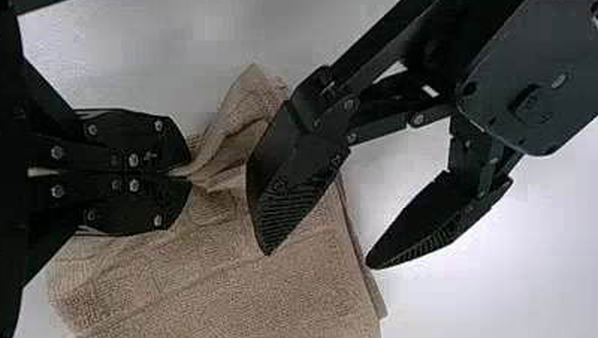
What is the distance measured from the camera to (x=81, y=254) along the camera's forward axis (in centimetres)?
19.1

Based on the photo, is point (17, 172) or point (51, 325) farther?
point (51, 325)

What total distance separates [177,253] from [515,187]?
305 millimetres

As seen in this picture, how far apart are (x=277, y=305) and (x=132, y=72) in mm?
180

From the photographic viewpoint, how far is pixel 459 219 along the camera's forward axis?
7.72 inches

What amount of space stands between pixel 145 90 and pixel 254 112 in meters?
0.068

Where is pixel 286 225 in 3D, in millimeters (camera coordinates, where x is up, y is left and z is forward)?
(-28, 6, 164)

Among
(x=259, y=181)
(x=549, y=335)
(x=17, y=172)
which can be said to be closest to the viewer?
(x=17, y=172)

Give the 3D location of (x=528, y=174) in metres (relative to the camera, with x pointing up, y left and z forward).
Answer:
(-0.005, -0.221, 0.309)

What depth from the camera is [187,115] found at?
20.9 centimetres

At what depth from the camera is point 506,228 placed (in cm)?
31.8

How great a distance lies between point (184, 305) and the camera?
210 millimetres

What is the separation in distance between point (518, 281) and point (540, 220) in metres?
0.070

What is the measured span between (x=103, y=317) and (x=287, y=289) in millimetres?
117

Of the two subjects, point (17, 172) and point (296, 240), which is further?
point (296, 240)

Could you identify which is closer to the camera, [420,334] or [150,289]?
[150,289]

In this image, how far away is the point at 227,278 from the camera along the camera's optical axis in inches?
8.64

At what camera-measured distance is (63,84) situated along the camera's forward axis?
0.607ft

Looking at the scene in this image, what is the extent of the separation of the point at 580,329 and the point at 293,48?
482 mm

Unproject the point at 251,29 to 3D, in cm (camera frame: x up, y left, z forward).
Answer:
(9.0, 3.0, 20.8)

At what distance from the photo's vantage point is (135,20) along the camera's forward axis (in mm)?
188

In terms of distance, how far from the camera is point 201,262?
0.215m

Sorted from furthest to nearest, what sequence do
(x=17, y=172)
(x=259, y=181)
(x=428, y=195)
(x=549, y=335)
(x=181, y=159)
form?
(x=549, y=335) → (x=428, y=195) → (x=181, y=159) → (x=259, y=181) → (x=17, y=172)
